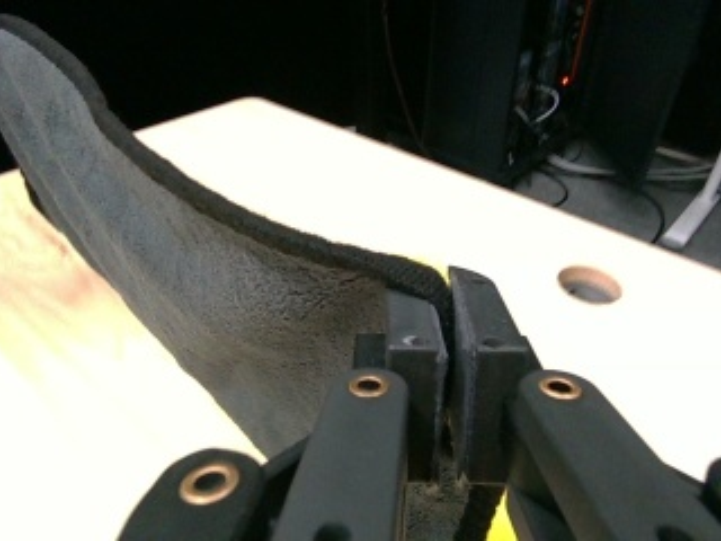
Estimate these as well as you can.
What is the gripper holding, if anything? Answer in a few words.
a gray cloth with black edging
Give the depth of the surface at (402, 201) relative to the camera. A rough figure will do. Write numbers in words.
forty-eight centimetres
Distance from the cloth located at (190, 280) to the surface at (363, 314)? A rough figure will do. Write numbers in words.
nine centimetres
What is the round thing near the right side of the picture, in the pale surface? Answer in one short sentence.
It is a round hole cut through the tabletop.
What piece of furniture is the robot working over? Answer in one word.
table
